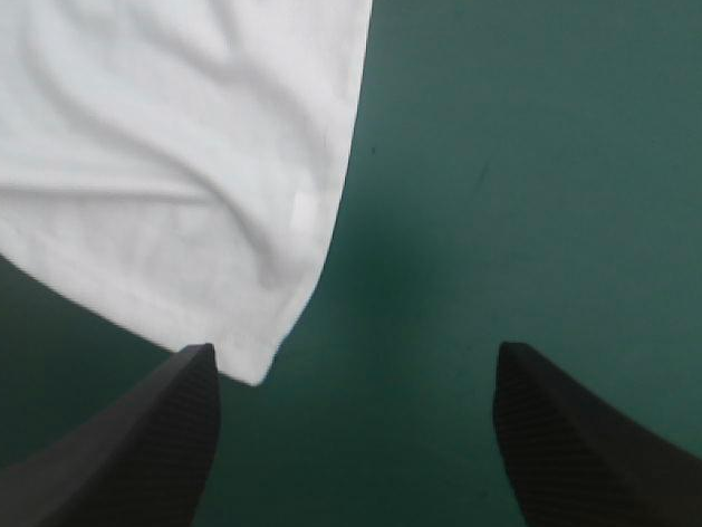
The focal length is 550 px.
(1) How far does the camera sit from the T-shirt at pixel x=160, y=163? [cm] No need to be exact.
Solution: 28 centimeters.
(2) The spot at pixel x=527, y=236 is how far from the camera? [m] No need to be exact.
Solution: 0.28 meters.
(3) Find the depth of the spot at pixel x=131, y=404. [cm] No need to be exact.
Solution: 9 centimeters.
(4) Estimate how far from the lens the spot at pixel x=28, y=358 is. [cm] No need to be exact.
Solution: 29 centimeters.
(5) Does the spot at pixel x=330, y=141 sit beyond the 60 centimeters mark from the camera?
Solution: Nope.
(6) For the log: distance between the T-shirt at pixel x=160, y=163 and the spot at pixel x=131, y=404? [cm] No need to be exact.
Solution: 21 centimeters.
